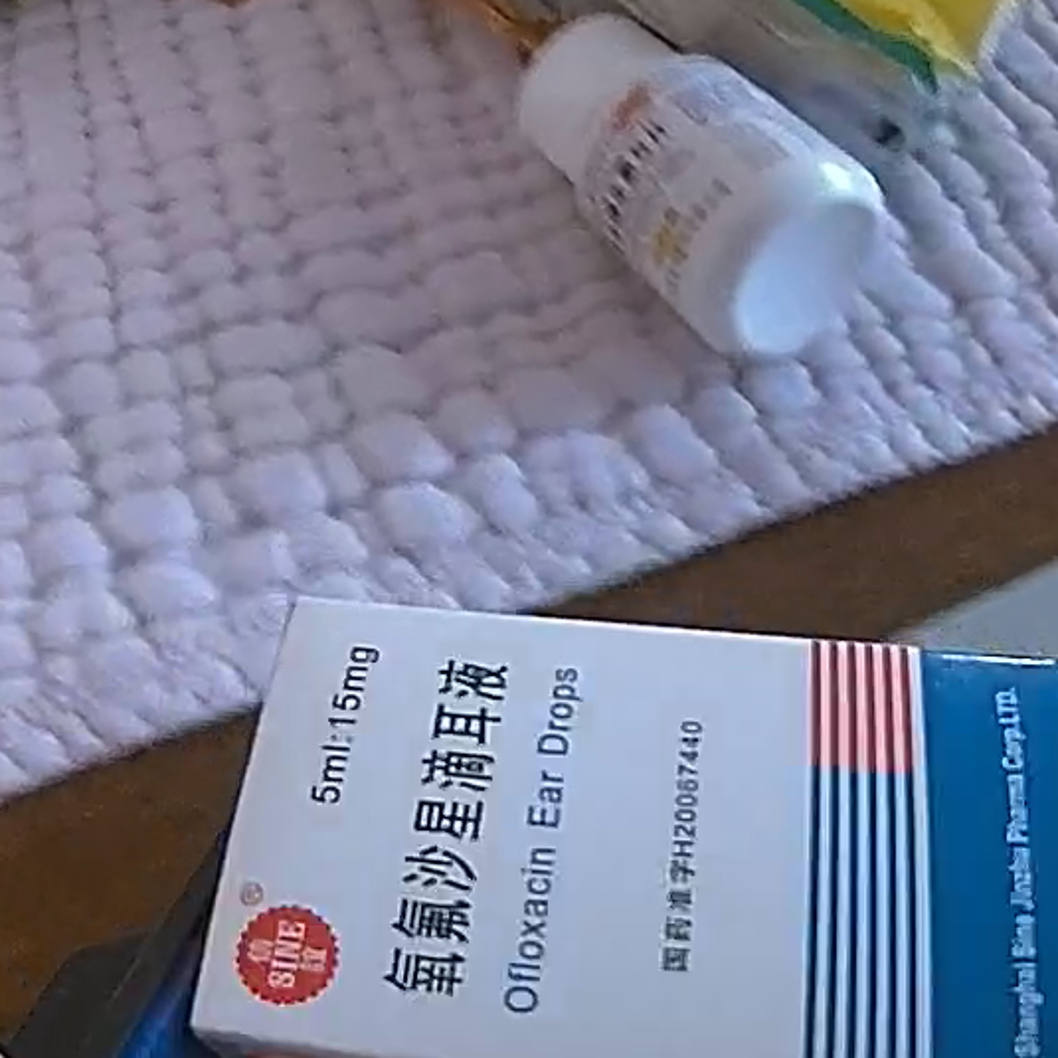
Is the white pill bottle at (740, 214) too wide to fit in the gripper, which opens to 2.3 inches? Write 1 for yes and 0 for no.
0
The camera is staying still. Which way should the white pill bottle at (740, 214) move so it's centred from side to side in the photo?
left
